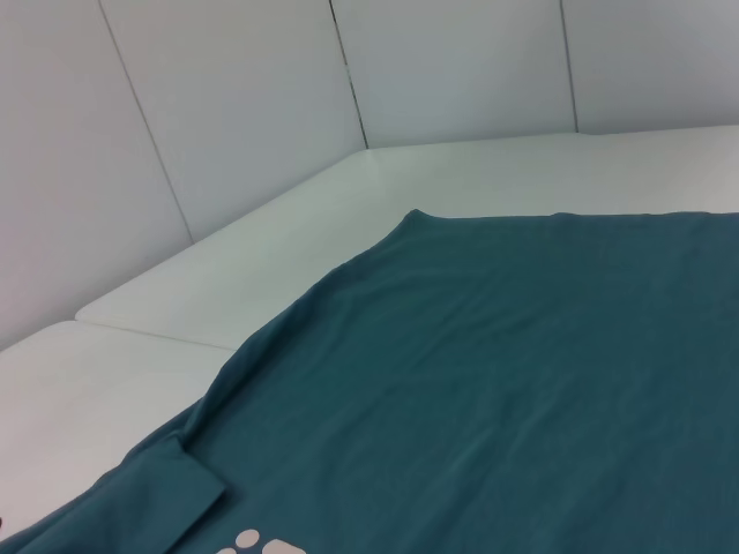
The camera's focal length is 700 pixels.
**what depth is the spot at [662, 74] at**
0.857 m.

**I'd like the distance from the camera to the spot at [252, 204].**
1.059 m.

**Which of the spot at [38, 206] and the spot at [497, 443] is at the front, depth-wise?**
The spot at [497, 443].

